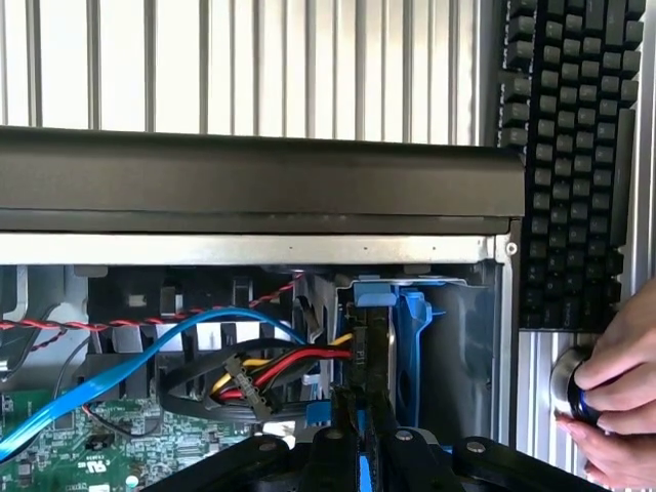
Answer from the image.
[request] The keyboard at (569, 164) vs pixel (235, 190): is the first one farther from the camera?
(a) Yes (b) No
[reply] (a)
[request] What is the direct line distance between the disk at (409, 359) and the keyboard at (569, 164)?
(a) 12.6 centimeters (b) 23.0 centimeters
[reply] (b)
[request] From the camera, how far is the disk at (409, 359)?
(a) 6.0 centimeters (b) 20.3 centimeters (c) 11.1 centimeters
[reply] (b)
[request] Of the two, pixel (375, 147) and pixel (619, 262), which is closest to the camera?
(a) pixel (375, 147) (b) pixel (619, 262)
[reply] (a)
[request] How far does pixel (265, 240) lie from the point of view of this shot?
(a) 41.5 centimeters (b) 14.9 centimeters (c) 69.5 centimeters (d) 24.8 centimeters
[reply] (b)
